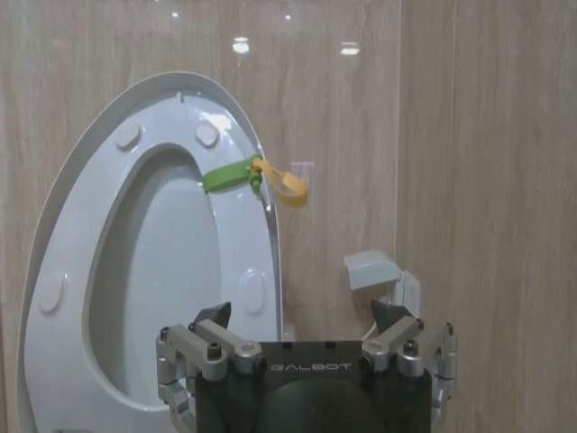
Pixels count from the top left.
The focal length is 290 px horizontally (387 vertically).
Compute the depth of the surface at (133, 149) in camera coordinates. [millimetres] Just the number. -> 470
From where this photo was taken, how far away is the surface at (411, 235)? [millimetres] Just the number. -> 625
Does the surface at (522, 343) or the surface at (81, 193) sit farther from the camera? -> surface at (81, 193)
Find the depth of the lid seen at (135, 271). [millimetres] Just the number. -> 481
Which is closer to the camera if you compare the surface at (502, 413) and the surface at (388, 138)? -> surface at (502, 413)
How far does the camera sit from the surface at (380, 33)? [millimetres] Just the number. -> 710
